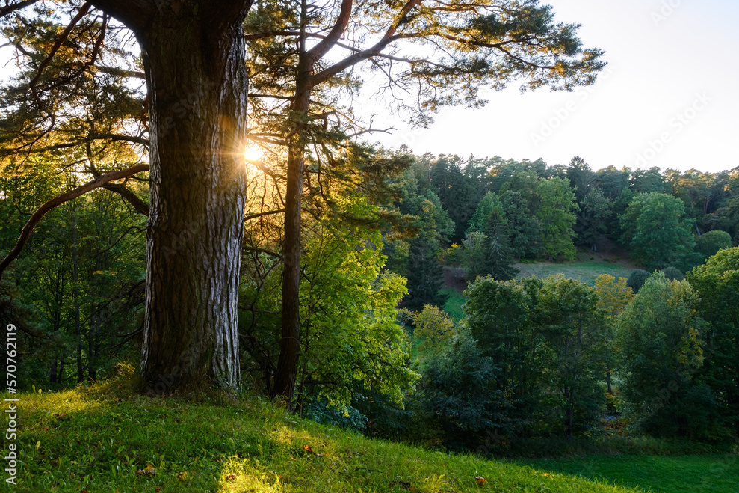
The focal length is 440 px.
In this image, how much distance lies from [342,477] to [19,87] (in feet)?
23.9

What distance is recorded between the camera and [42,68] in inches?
244

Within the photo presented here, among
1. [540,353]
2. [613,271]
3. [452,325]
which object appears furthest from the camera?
[613,271]

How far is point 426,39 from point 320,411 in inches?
445

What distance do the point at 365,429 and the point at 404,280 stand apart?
40.4ft

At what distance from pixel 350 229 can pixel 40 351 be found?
8.92 m

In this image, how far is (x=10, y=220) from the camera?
49.9 ft

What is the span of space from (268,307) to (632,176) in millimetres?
79441

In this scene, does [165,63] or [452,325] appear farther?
[452,325]

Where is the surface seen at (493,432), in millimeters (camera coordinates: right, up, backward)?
(6720, -10049, -23815)

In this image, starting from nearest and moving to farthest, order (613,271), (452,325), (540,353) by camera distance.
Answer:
(540,353) < (452,325) < (613,271)

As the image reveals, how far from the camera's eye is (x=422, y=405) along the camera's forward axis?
935 inches

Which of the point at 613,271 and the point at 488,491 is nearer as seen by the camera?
the point at 488,491

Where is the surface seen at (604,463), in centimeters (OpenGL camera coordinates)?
(1210, -1118, -2267)

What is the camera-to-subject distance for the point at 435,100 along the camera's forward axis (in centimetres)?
902

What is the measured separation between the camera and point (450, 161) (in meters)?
66.5

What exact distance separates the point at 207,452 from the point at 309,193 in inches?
244

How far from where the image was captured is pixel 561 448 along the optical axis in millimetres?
24216

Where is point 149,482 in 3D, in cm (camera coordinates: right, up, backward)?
(-135, -144, -267)

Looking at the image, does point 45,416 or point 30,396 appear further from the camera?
point 30,396

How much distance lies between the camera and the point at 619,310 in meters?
38.3

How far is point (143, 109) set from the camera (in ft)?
23.4

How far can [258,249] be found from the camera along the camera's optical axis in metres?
8.73
